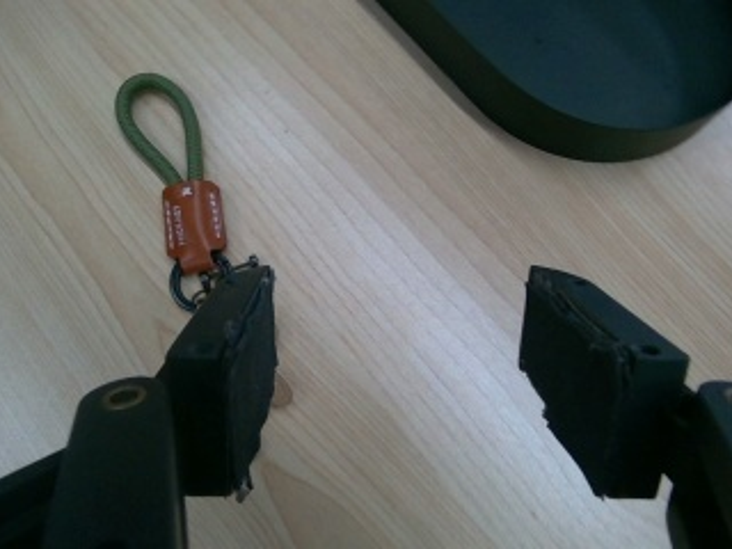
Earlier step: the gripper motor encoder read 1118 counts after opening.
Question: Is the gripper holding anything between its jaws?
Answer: No, nothing is held.

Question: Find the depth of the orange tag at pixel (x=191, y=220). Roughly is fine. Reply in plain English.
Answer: 208 mm from the camera.

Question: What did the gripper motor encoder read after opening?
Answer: 1118 counts

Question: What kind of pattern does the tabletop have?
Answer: It has a streaky wood-grain pattern.

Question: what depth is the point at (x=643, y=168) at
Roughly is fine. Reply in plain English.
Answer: Around 237 mm.

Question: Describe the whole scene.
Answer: A keychain with a green cord loop and a brown leather sleeve lies on a light wooden surface at the left. Part of a dark tray with a rounded edge is at the top right. Two black gripper jaws reach in from the lower left and lower right, with an open gap between them.

